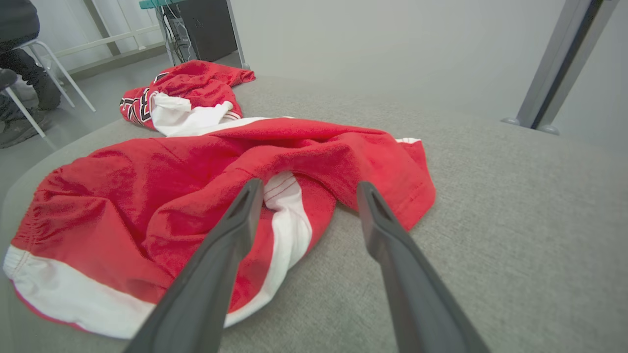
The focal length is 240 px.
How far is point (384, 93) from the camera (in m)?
0.661
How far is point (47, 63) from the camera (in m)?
1.426
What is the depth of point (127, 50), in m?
2.347
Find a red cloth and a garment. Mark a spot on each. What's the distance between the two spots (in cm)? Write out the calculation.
Red cloth: at (199, 81), depth ≈ 37.4 cm
Garment: at (186, 101), depth ≈ 30.5 cm
Difference in the image plane ≈ 5.5 cm
Depth difference = 37.4 − 30.5 = 6.9 cm
Straight-line distance = √(difference in the image plane² + depth difference²) = √(5.5² + 6.9²) = 8.8 cm
